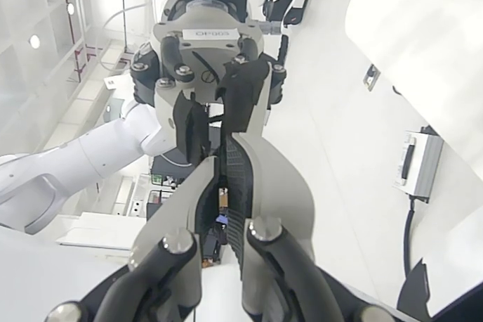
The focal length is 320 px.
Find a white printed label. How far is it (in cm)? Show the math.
Position in the image: (187, 33)
Opposite edges: (182, 34), (239, 34)
Size in the image = 239 - 182 = 57 px
True size: about 3.6 cm
Depth = focal length * true size / size in the image = 320 * 3.6 / 57 = 20.2 cm
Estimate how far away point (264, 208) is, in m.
0.099
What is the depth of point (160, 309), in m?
0.080
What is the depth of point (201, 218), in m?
0.105
